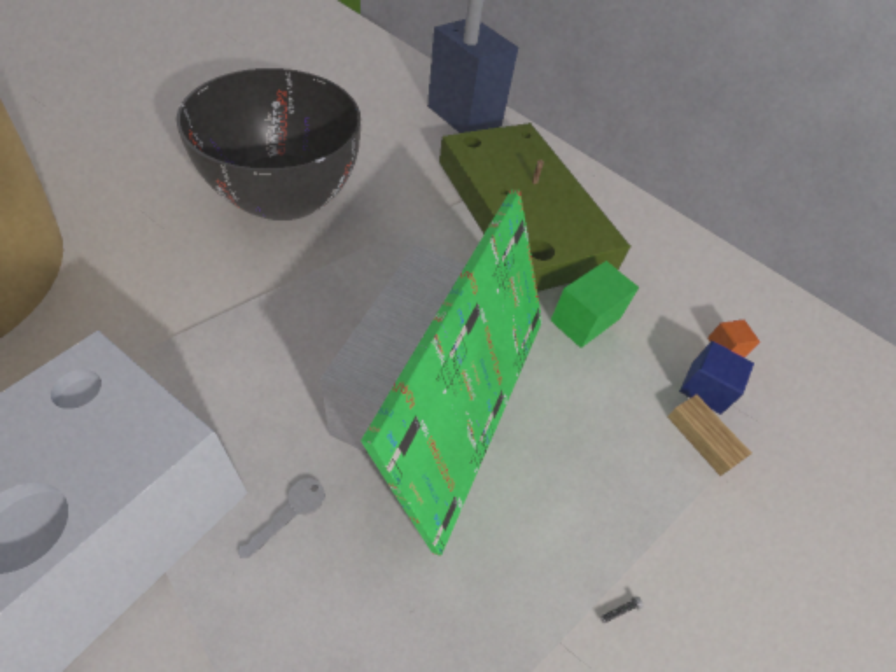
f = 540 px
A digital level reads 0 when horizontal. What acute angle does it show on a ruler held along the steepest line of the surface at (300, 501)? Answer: 1°
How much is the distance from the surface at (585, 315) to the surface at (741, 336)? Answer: 11.2 cm
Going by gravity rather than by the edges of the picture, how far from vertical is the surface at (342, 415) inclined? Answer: 0°
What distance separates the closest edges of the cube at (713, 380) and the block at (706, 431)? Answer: 0.4 cm
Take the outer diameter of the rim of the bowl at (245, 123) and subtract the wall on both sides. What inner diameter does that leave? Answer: 11.8 cm
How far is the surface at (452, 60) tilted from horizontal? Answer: 90°
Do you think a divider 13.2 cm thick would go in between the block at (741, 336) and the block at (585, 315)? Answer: nope
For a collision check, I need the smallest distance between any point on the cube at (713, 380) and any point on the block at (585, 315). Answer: 5.6 cm
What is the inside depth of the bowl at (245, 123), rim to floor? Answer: 6.0 cm
